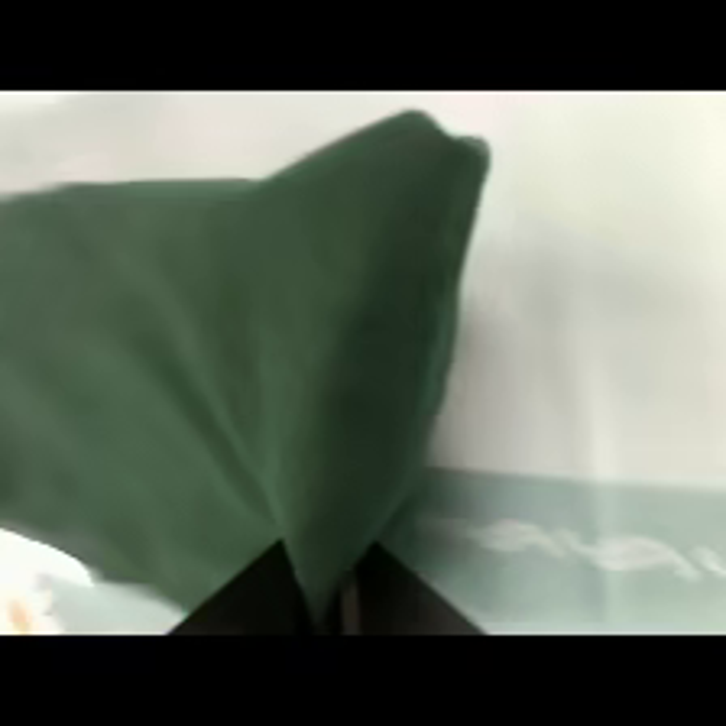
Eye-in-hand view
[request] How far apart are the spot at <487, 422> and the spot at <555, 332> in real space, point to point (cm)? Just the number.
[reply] 3.6
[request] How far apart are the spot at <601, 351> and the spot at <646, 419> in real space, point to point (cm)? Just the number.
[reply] 2.0
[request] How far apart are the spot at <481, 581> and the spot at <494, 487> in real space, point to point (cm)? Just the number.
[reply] 3.3
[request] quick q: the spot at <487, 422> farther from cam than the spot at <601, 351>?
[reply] Yes
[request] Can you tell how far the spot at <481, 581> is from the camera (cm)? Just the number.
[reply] 23.5
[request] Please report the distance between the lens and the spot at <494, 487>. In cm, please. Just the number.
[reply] 22.4
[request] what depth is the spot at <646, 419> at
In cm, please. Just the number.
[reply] 18.7
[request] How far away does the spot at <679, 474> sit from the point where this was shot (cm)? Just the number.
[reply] 18.6
